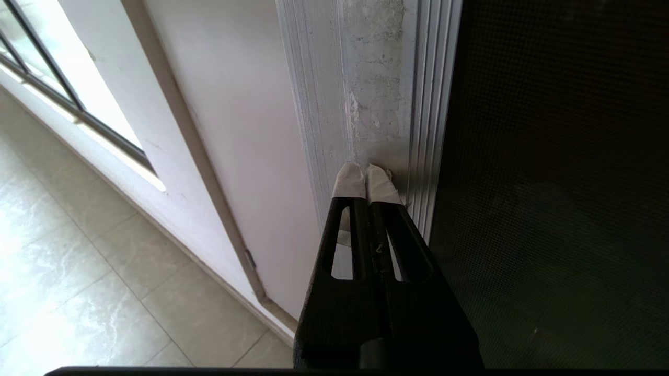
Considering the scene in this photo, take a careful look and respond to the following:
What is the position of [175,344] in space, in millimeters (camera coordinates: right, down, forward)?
(-667, 654, 1419)

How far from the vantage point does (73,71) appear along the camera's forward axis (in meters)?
1.546

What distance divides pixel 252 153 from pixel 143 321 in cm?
125.5

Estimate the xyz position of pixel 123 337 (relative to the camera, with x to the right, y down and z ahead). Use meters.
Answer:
(-0.920, 0.648, 1.469)

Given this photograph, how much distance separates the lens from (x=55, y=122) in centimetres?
235.1

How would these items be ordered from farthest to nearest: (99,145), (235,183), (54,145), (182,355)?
(54,145)
(99,145)
(182,355)
(235,183)

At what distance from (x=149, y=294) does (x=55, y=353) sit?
0.408 meters

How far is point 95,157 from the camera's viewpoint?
203.1cm

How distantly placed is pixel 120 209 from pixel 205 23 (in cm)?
193.2

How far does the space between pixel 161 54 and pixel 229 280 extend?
100.8 centimetres

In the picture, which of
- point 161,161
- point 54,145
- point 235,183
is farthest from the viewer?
point 54,145

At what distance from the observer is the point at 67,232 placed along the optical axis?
198.2cm

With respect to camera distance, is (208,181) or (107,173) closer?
(208,181)

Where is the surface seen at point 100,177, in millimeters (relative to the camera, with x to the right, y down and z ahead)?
(-1617, -77, 2334)

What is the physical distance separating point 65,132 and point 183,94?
2193 mm

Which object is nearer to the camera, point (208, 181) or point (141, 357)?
point (208, 181)

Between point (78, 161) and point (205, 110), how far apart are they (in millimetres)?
2384

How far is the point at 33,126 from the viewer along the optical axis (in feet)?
9.611

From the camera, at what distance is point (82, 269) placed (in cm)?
177.4

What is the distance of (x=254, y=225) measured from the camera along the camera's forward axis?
3.074ft

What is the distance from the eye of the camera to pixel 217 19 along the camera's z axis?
51.6cm

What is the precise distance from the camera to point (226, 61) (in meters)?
0.568

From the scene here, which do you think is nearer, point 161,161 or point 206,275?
point 161,161
